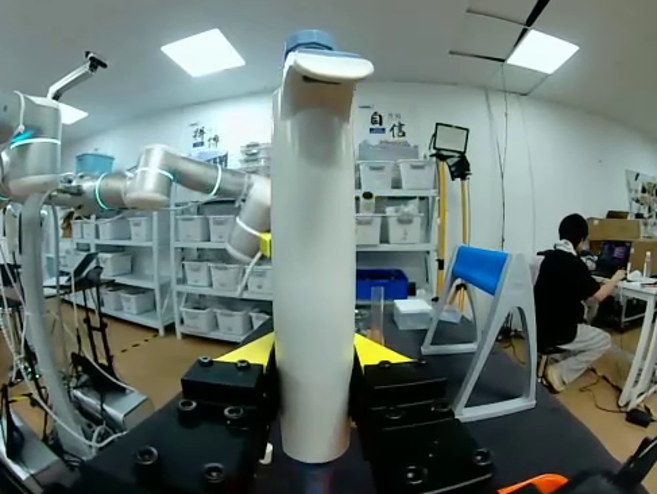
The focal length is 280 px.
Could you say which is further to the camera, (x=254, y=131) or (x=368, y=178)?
(x=254, y=131)

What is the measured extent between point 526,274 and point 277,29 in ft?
7.650

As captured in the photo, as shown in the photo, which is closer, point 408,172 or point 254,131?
point 408,172

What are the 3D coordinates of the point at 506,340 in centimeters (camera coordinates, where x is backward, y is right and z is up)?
(-230.1, 175.8, -94.0)

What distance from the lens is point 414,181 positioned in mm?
2102

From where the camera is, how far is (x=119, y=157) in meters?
3.067

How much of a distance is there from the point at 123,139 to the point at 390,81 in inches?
141.98

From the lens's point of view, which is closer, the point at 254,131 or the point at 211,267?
the point at 211,267

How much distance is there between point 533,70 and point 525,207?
1.444 metres

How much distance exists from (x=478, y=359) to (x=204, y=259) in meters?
2.936

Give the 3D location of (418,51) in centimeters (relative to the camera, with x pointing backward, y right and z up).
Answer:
(-199.9, 82.6, 170.8)

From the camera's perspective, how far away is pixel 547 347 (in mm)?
1302

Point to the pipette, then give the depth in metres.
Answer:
(317, 282), 0.083 metres

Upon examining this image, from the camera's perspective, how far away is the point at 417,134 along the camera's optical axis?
2.576 m

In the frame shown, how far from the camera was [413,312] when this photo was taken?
0.822 m

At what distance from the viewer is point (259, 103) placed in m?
2.768

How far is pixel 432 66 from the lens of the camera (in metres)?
2.212

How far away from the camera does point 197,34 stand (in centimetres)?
160.6
